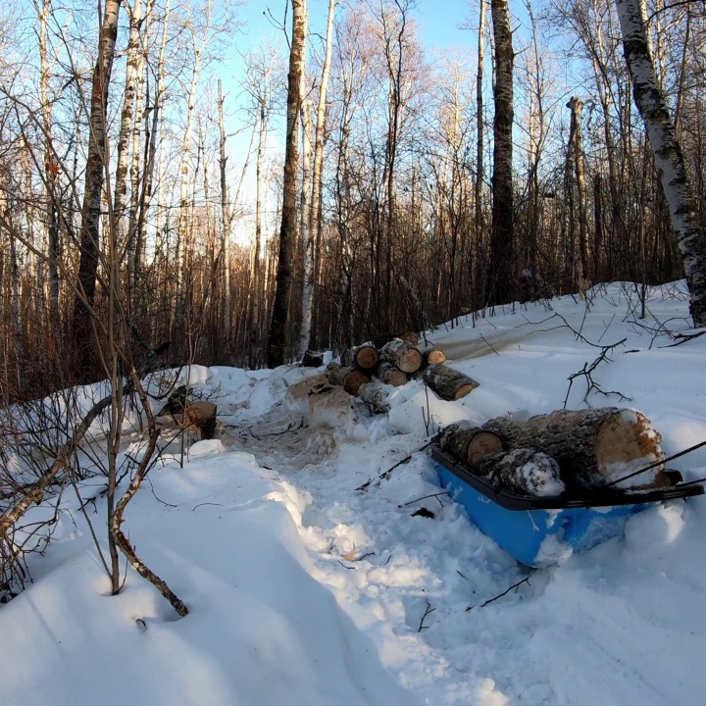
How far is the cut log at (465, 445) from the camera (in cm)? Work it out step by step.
Opposite edges: (445, 427), (494, 459)
True size: about 34.0 cm
Apparent size = sqrt((494 - 445)^2 + (459 - 427)^2) = 59 px
Focal length: about 600 px
Depth = focal length * true size / apparent size = 600 * 34.0 / 59 = 345.8 cm
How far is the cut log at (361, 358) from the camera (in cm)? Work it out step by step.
Opposite edges: (341, 358), (380, 358)
True size: about 39.2 cm
Apparent size = 380 - 341 = 39 px
Depth = focal length * true size / apparent size = 600 * 39.2 / 39 = 603.1 cm
